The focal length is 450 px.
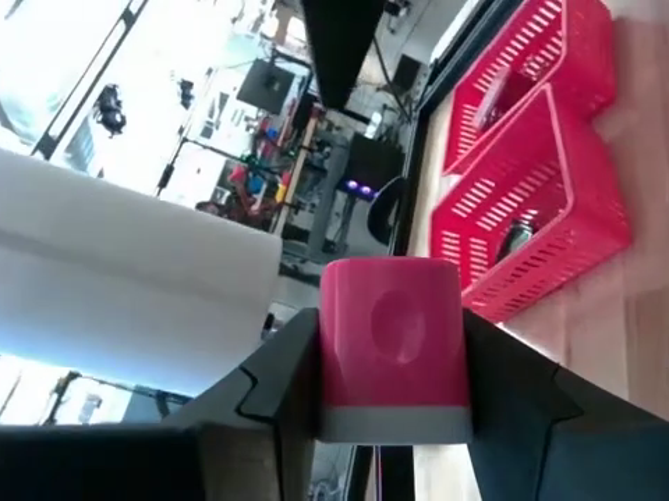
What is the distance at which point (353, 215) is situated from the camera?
3434 millimetres

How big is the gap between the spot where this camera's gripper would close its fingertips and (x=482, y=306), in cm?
22.6

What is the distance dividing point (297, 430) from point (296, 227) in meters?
3.12

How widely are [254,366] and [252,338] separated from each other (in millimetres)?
277

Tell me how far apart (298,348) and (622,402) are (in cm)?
5.0

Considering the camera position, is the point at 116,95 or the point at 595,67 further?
the point at 116,95

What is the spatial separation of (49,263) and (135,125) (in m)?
3.59

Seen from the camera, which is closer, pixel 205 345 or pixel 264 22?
pixel 205 345

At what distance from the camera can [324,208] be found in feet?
10.41

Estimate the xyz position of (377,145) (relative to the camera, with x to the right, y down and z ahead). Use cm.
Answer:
(33.1, -80.7, 346.3)

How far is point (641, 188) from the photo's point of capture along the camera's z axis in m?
0.26

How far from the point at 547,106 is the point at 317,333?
0.28 meters

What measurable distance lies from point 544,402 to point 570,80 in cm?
29.1

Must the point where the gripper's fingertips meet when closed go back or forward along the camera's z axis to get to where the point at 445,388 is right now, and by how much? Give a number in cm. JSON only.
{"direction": "back", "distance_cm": 2.9}

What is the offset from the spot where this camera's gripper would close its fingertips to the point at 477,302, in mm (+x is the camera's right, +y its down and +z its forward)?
(85, 16, 202)

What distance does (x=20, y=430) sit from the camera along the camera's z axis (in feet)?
0.12

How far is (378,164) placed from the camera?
11.236 feet

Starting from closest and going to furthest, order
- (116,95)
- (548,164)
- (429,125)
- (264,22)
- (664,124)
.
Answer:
(664,124) → (548,164) → (429,125) → (116,95) → (264,22)

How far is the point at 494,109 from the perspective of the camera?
1.214 ft

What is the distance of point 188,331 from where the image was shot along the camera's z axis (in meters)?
0.33

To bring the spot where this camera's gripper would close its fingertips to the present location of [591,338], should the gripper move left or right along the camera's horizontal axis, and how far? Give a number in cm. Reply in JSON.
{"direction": "right", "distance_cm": 13.9}

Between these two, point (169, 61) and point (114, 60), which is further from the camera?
point (169, 61)

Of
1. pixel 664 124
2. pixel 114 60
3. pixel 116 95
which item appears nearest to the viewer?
pixel 664 124

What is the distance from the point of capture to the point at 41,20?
280.6 centimetres

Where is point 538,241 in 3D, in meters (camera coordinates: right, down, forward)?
(0.114, -0.005, 0.246)

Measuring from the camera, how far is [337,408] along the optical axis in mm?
82

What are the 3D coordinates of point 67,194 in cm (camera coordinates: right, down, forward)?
(-19.5, -4.1, 33.6)
